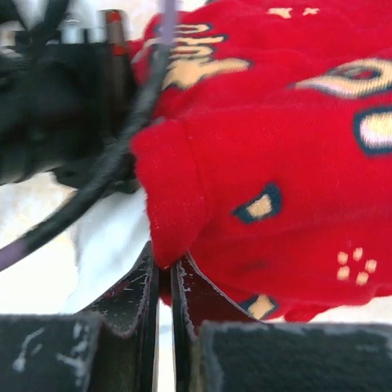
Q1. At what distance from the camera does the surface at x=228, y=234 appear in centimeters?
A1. around 12.8cm

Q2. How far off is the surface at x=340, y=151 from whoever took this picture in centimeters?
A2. around 12.6cm

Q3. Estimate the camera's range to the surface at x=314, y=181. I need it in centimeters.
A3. around 12.6cm

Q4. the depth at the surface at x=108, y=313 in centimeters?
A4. around 7.5cm

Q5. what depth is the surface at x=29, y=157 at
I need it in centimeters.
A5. around 15.8cm

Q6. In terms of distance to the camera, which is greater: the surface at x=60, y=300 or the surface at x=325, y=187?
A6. the surface at x=60, y=300

